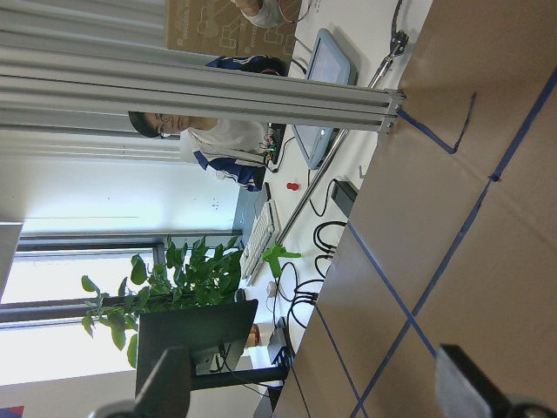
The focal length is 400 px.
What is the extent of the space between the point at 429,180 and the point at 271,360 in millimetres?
976

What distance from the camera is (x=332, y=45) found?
0.937 meters

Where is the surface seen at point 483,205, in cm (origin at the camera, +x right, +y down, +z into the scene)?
(24.9, -0.4, 49.5)

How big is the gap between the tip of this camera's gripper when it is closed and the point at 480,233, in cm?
41.4

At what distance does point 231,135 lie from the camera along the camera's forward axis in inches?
66.86

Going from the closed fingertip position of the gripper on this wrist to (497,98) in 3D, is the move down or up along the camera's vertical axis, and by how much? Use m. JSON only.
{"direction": "up", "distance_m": 0.188}

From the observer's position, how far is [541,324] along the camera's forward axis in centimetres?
42.5

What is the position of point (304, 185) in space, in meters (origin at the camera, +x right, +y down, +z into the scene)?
(0.068, -0.069, 1.162)

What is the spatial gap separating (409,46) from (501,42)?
0.924 ft

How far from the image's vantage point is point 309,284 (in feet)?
3.404

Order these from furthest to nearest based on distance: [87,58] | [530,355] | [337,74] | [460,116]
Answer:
[337,74] > [460,116] > [87,58] > [530,355]

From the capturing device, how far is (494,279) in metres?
0.480

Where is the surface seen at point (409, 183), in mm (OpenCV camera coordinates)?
(199, -40, 624)

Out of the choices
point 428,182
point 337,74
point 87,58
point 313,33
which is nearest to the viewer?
point 87,58

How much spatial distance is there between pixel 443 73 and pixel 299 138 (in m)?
0.604

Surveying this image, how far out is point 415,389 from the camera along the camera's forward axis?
61.1 centimetres

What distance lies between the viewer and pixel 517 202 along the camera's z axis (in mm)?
452

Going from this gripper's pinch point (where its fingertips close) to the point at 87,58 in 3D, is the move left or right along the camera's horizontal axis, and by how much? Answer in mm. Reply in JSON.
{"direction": "left", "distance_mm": 236}

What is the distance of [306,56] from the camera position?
115.0 cm

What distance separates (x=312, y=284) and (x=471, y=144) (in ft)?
1.923

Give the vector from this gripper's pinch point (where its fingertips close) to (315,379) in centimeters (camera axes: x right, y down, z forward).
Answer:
(7.0, 33.6, 77.6)

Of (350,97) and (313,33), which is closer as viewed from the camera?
(350,97)

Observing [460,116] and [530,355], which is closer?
[530,355]

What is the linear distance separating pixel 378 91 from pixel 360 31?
335 millimetres

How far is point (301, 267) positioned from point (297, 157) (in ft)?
1.074

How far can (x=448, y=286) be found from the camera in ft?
1.801
